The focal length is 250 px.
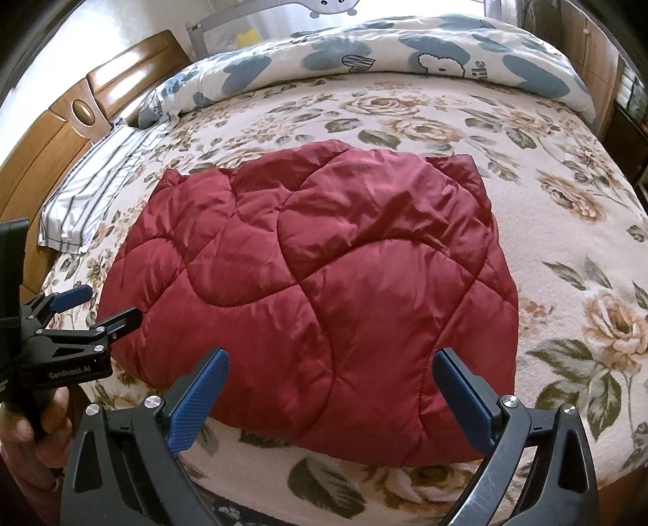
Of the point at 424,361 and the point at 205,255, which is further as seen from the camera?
the point at 205,255

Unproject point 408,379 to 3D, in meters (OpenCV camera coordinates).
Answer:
(0.053, 0.068, 0.149)

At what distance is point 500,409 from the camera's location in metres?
0.061

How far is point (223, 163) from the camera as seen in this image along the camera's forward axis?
1.581 ft

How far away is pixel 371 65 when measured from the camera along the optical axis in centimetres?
56.6

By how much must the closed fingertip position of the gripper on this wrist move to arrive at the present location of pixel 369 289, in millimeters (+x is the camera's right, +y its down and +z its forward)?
(26, -28, 41)

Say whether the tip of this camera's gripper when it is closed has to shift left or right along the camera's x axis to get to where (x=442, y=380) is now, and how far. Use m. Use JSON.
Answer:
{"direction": "right", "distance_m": 0.050}

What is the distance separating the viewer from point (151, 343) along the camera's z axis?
0.610 ft

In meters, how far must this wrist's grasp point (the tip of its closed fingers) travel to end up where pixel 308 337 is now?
0.040

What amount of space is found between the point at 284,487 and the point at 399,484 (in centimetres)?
11.1

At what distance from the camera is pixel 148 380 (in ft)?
0.623

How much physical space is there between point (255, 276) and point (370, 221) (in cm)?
9.9

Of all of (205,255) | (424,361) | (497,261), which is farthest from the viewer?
(205,255)

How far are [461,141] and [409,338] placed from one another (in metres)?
0.424

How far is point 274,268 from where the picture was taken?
0.616 ft

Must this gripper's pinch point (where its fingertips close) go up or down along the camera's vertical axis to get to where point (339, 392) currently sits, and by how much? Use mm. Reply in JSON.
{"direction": "down", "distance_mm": 39}

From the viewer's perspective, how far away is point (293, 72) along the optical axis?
0.624m

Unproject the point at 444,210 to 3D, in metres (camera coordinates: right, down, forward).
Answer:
(0.106, -0.061, 0.206)

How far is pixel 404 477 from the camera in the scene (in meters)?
0.164

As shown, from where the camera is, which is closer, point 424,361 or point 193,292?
point 424,361

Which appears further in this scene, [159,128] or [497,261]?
[159,128]

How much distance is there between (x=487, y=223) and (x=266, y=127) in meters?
0.547

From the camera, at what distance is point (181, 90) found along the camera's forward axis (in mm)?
717

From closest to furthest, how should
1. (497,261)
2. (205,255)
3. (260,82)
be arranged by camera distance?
(497,261)
(205,255)
(260,82)

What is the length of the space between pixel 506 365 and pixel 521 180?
1.148 feet

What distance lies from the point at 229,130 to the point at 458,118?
0.587m

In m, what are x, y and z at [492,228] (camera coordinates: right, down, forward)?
(0.158, -0.047, 0.200)
